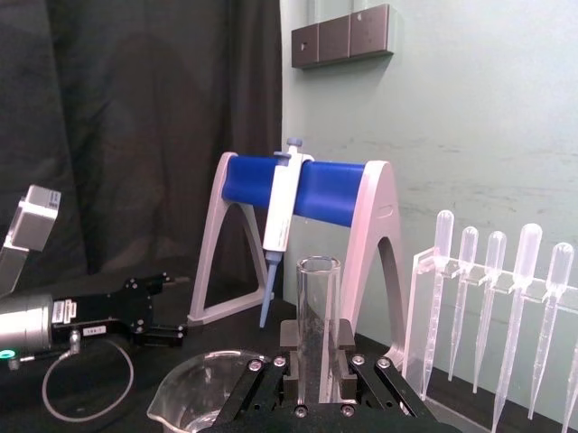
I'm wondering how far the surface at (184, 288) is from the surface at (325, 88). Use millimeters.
~564 millimeters
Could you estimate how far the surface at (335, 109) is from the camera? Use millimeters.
~852 millimeters
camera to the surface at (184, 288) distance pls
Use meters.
~0.709 meters
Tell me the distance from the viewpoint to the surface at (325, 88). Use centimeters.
~86.2 centimeters
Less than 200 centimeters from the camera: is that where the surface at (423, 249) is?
yes
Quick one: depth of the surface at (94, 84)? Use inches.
~28.0 inches
